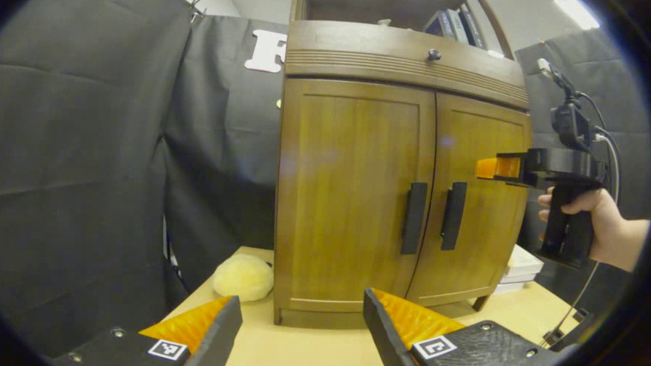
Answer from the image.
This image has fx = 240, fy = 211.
I'd like the distance from the camera to the point at [456, 268]. Answer in cm. Use a full sentence.
The estimated depth of the point at [456, 268] from the camera is 39.7 cm.
From the camera, how far is the point at [451, 260]? Answer in cm. Use a full sentence.
As far as I can tell, the point at [451, 260] is 39.5 cm from the camera.
Depth to the point at [373, 318], please. Answer in cm. Use a full sentence.
The range from the camera to the point at [373, 318] is 12.4 cm.
For the point at [371, 309] and the point at [450, 243], which is farther from the camera? Use a full sentence.
Comparing the point at [371, 309] with the point at [450, 243], the object at greater depth is the point at [450, 243].
Could you work out the distance between the point at [307, 126] and the point at [477, 189]? Answer in cm. Use a full sentence.
The point at [477, 189] lies at a distance from the point at [307, 126] of about 33.4 cm.
I want to know how far the point at [477, 189] is from the camera. Answer in cm. Use a full sentence.
The camera is separated from the point at [477, 189] by 37.9 cm.
i need the depth for the point at [307, 126]
Answer in cm. Use a full sentence.
Looking through the camera, the point at [307, 126] is about 36.1 cm away.
